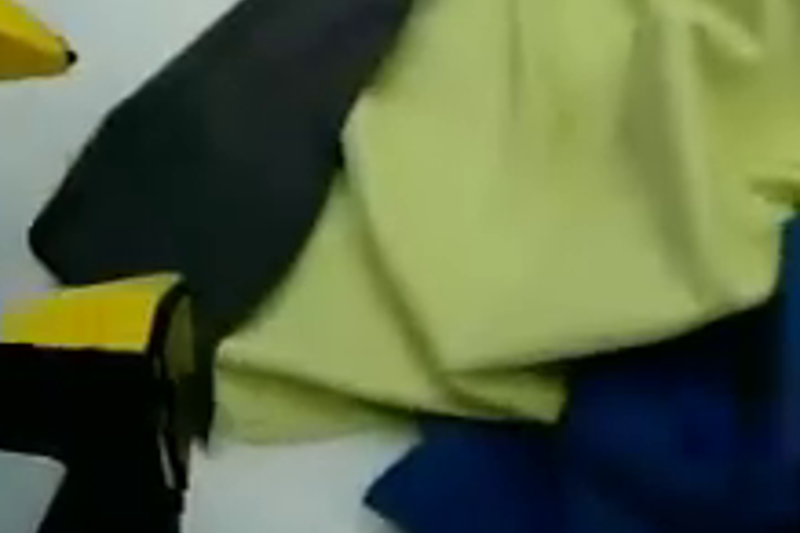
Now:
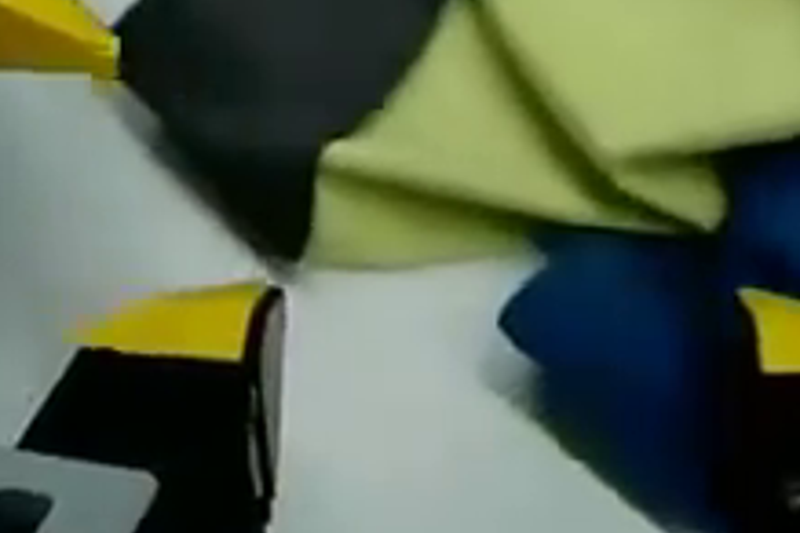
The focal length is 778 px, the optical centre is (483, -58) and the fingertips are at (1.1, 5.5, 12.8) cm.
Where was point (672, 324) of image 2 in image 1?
[522, 503]
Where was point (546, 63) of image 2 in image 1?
[407, 270]
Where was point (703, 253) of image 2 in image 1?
[546, 445]
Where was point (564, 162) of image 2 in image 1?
[424, 362]
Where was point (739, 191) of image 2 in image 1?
[578, 391]
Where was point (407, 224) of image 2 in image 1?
[294, 406]
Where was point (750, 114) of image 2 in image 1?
[580, 328]
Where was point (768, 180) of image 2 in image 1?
[604, 382]
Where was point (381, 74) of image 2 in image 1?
[267, 272]
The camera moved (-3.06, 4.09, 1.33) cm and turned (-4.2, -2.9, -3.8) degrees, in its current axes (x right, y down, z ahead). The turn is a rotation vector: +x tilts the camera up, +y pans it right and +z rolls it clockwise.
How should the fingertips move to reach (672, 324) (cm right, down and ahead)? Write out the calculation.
In image 1: (522, 503)
Lens distortion: too large to triangulate
Depth by eye ≈ 13.9 cm
Right of the camera ≈ 3.8 cm
Down from the camera ≈ 7.6 cm
Offset = (right, down, depth) - fingertips = (3.8, 7.6, 13.9) - (1.1, 5.5, 12.8) = (2.7, 2.1, 1.1) cm
If I closed now, would that point be between the fingertips? no
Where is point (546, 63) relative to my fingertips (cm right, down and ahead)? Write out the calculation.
In image 1: (407, 270)
Lens distortion: too large to triangulate
Depth by eye ≈ 17.9 cm
Right of the camera = (x - centre x) · depth / focal length = (546 - 483) · 17.9 / 778 = 1.4 cm
Down from the camera = (y - centre y) · depth / focal length = (63 - (-58)) · 17.9 / 778 = 2.8 cm
Offset = (right, down, depth) - fingertips = (1.4, 2.8, 17.9) - (1.1, 5.5, 12.8) = (0.3, -2.7, 5.1) cm
If I closed now, would that point be between the fingertips? no
